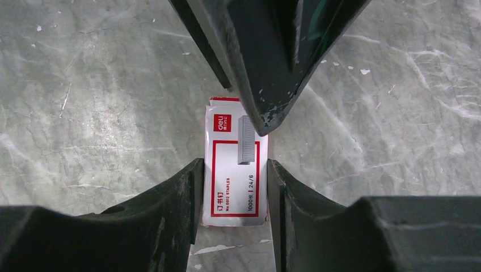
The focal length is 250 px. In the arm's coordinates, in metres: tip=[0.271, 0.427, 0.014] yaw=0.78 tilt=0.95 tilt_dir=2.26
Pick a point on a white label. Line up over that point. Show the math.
White label: at (235, 170)
Going straight down, the gripper lands at: (235, 165)
Error right in the image ~ 0.000 m
Error up in the image ~ -0.003 m
Image right, in the arm's axes = (cos(yaw), sin(yaw)) = (cos(0.78), sin(0.78)) = (0.711, 0.703)
Image up, in the arm's axes = (-sin(yaw), cos(yaw)) = (-0.703, 0.711)
Move = error right * image right + error up * image up = 0.000 * (0.711, 0.703) + (-0.003) * (-0.703, 0.711) = (0.002, -0.002) m
Target = tip + move = (0.271, 0.427) + (0.002, -0.002) = (0.273, 0.425) m
Distance to move = sqrt(0.002**2 + (-0.002)**2) = 0.003 m
Lined up to begin with (within 0.02 m)? 0.003 < 0.02, so yes
